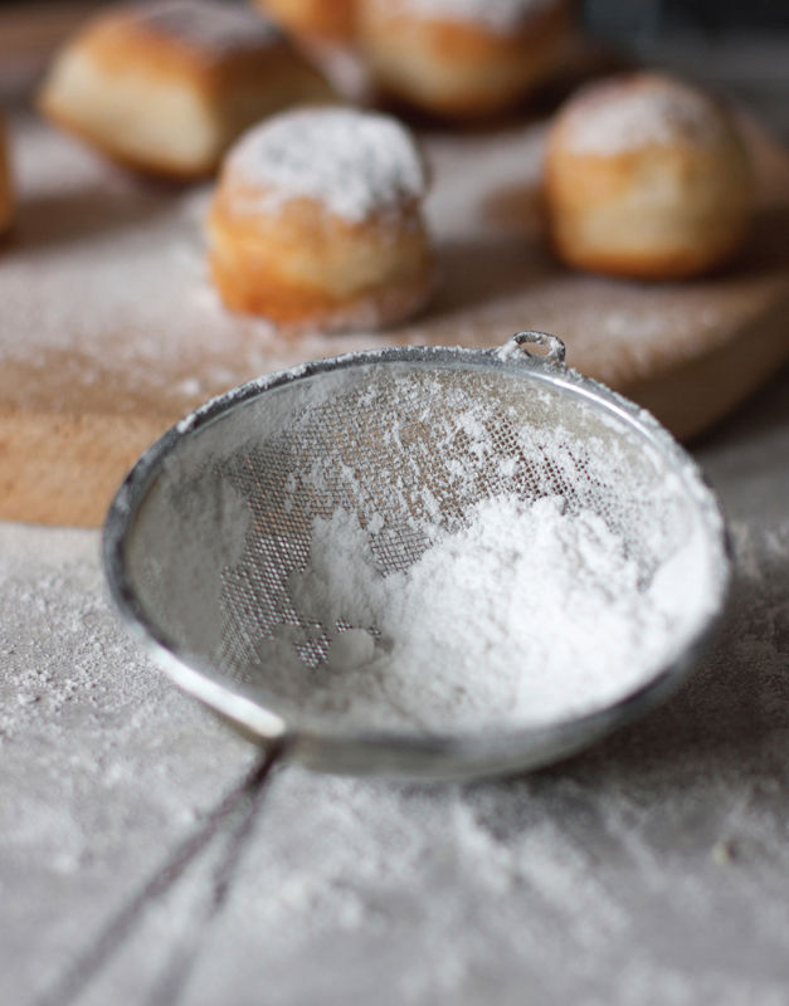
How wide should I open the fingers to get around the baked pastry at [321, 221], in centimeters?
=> 5 cm
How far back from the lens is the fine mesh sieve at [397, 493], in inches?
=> 12 in
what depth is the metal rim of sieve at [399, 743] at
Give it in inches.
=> 9 in
